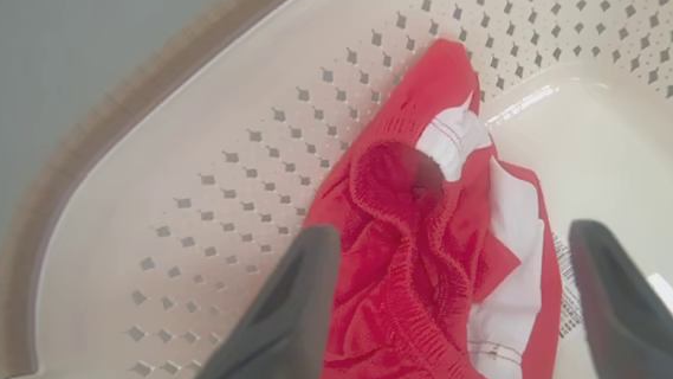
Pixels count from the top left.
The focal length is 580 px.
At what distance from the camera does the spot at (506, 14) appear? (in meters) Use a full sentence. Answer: The z-distance from the camera to the spot at (506, 14) is 0.27 meters.
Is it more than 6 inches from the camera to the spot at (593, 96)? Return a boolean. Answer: true
